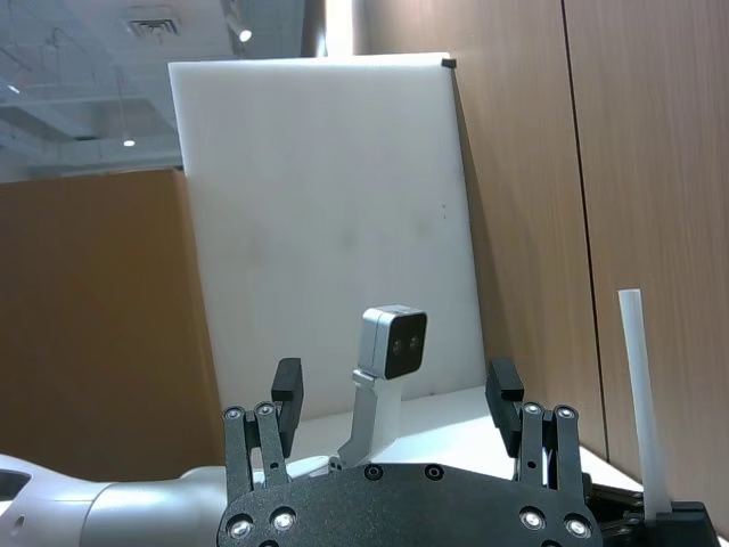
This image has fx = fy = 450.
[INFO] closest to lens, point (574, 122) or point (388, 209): Point (574, 122)
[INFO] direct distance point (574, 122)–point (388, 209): 0.377 m
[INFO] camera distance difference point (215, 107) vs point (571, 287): 0.182 m
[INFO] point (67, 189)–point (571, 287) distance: 0.789 m
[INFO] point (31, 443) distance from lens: 0.738 m
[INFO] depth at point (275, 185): 0.819 m
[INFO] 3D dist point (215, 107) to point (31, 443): 0.650 m
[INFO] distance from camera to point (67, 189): 0.720 m
